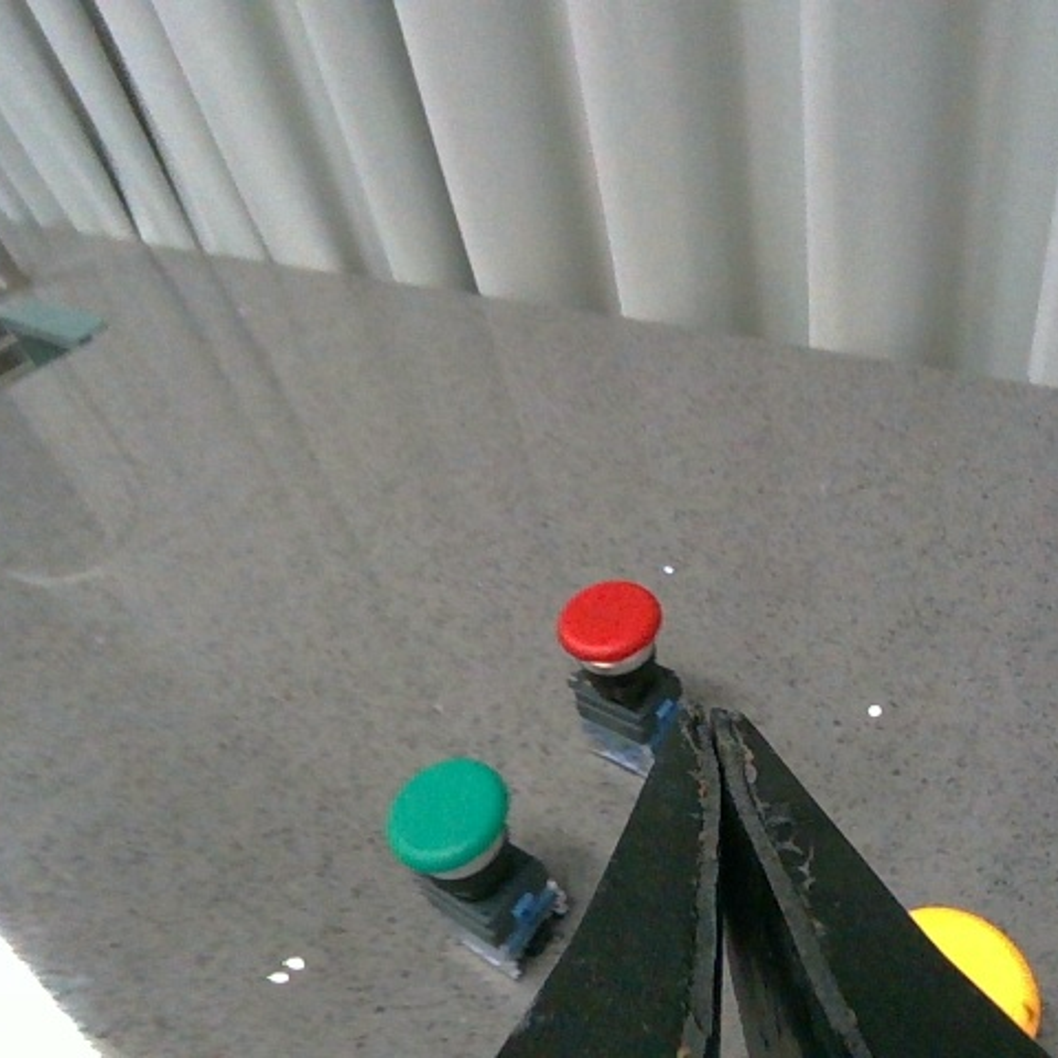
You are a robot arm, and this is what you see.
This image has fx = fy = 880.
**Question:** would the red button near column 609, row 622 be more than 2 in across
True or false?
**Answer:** False.

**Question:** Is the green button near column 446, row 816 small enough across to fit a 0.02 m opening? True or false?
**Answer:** False.

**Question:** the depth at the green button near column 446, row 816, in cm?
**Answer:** 26 cm.

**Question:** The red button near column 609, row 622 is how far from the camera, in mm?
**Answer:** 316 mm from the camera.

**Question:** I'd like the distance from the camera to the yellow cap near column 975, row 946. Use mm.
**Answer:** Somewhere near 210 mm.

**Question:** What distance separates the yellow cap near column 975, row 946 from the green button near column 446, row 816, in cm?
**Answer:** Roughly 15 cm in a straight line.

